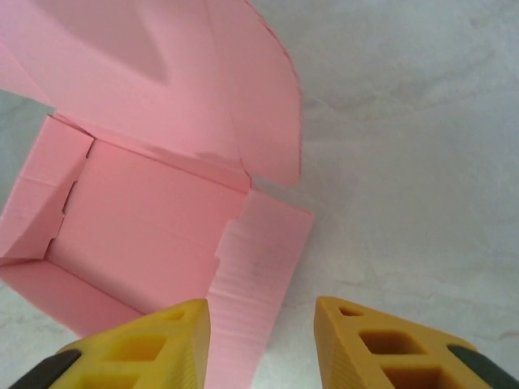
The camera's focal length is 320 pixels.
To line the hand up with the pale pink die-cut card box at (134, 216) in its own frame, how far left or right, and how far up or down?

Move 0.088 m left and 0.041 m down.

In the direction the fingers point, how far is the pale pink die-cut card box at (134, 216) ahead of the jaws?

The pale pink die-cut card box: 0.128 m.

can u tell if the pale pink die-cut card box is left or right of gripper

My answer: left.

